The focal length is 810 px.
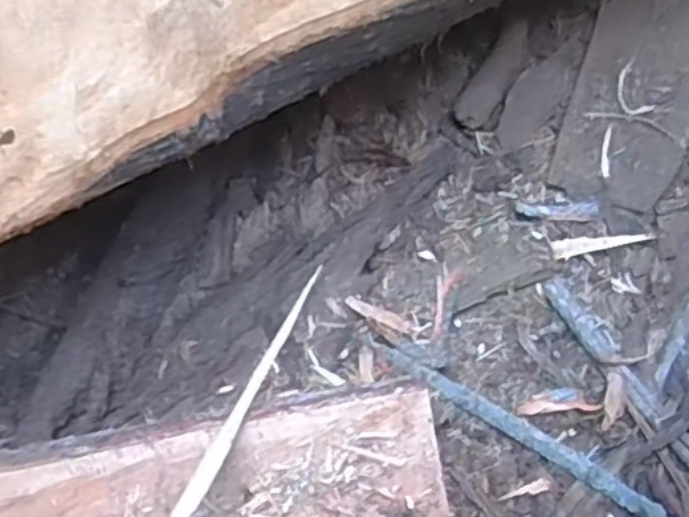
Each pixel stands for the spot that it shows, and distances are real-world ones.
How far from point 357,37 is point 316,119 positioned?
25.8 cm

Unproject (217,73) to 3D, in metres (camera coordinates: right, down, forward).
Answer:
(-0.097, -0.147, 0.732)

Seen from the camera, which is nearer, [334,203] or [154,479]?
[154,479]

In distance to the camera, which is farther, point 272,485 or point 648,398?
point 648,398

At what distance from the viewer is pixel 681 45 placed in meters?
0.968

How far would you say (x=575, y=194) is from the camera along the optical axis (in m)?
0.946

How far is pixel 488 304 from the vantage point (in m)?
0.917

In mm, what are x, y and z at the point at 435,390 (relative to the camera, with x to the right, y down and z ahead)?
(100, 146, 894)

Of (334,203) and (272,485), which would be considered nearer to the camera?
(272,485)

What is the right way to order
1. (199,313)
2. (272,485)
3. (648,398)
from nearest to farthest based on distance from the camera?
(272,485) < (648,398) < (199,313)

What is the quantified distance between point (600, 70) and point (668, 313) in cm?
30.7

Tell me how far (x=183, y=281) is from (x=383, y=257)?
0.222 m

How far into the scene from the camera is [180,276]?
96.2 cm

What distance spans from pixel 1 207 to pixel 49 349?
0.294 m

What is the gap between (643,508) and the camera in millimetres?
833

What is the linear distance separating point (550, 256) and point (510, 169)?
0.123 metres

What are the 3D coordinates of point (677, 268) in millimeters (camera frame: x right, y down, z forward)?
(386, 8, 902)

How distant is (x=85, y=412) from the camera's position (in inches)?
36.40

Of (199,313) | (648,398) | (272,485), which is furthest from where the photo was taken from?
(199,313)

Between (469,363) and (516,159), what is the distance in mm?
256

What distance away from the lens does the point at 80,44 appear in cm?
70.7

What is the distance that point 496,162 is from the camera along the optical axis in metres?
0.983

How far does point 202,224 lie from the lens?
3.169ft
